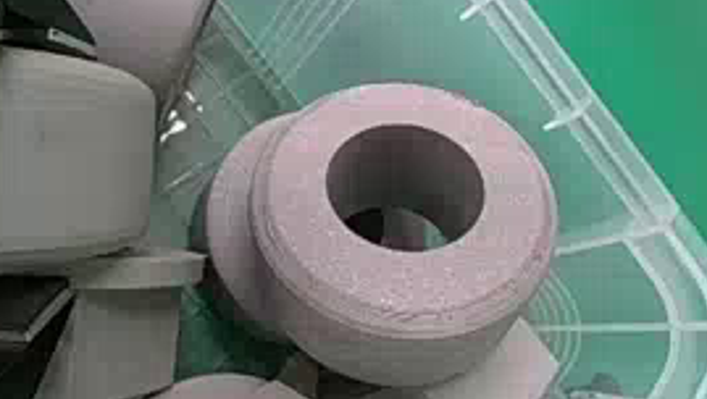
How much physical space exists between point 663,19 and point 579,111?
334mm

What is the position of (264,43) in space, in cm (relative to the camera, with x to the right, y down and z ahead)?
(-4.6, -8.1, 28.9)

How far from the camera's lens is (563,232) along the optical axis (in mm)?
228

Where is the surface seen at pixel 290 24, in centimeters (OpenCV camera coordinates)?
(-3.0, -8.4, 26.7)

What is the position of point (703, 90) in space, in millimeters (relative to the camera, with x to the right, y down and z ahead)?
(271, -85, 446)

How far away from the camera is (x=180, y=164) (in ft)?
0.944

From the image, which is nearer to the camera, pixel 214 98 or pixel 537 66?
pixel 537 66

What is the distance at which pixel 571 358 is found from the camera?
24.0 cm

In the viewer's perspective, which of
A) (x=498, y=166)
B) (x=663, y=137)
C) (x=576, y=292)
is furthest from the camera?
(x=663, y=137)

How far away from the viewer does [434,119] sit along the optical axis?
0.193 meters

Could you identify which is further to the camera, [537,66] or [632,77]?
[632,77]

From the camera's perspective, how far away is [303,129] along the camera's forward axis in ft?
0.617

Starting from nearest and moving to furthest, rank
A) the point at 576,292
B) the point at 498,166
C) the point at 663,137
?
the point at 498,166 → the point at 576,292 → the point at 663,137

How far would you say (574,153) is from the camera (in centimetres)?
20.2

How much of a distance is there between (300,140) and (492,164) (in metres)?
0.063

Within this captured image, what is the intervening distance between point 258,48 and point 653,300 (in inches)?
8.41

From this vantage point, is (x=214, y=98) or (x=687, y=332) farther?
(x=214, y=98)

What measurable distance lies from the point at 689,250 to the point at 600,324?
0.190ft

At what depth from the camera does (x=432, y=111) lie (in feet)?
0.635

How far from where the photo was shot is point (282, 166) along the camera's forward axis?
181mm

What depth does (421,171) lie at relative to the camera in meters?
0.212

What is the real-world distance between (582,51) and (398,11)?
243 millimetres

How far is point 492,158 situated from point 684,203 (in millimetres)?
284
